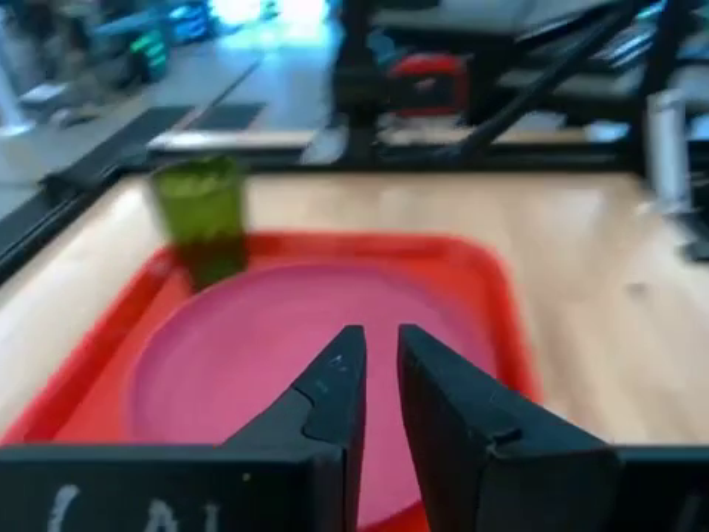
**Which is nearer in depth, the spot at x=377, y=228 or the spot at x=222, y=249? Answer in JSON.**
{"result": "spot at x=222, y=249"}

**Compared with the spot at x=341, y=415, is the spot at x=64, y=201 farther from the camera? Answer in JSON.**
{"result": true}

**Of the spot at x=491, y=161 and the spot at x=435, y=263, which has the smaller depth? Answer in JSON.**
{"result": "spot at x=435, y=263"}

